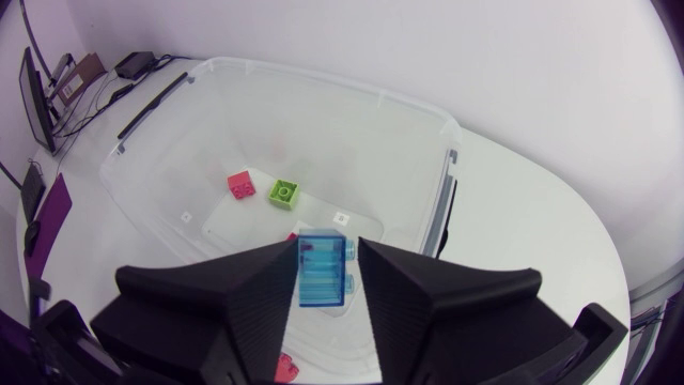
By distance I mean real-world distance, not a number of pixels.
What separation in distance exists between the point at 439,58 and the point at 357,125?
0.26m

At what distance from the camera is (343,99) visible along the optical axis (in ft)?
0.67

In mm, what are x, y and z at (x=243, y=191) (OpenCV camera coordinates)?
(-125, 16, 324)

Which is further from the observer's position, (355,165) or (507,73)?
(507,73)

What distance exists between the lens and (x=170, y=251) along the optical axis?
28.8 cm

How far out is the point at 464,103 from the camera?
15.17 inches

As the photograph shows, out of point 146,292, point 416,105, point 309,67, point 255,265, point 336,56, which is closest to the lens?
point 146,292

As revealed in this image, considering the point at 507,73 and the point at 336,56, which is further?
the point at 336,56

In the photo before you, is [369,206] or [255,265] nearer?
[255,265]

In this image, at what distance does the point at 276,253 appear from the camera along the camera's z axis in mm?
73

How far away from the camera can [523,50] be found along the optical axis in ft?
0.81

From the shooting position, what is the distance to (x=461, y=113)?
0.41 metres

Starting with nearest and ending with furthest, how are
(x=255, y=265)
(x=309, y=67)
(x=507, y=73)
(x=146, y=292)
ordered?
(x=146, y=292)
(x=255, y=265)
(x=507, y=73)
(x=309, y=67)

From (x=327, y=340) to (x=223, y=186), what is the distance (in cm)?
25.2

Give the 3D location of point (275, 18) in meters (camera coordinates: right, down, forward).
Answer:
(-0.120, -0.339, 0.420)

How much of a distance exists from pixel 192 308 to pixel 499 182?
1.425 feet

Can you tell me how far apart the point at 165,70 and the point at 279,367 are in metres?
0.86

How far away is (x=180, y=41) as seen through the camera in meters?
0.59

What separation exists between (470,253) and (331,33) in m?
0.44

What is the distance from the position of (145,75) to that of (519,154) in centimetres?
110.0

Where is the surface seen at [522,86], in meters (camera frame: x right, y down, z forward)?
(0.318, -0.158, 0.293)

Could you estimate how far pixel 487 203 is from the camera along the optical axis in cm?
32.1

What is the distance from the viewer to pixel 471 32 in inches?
11.00
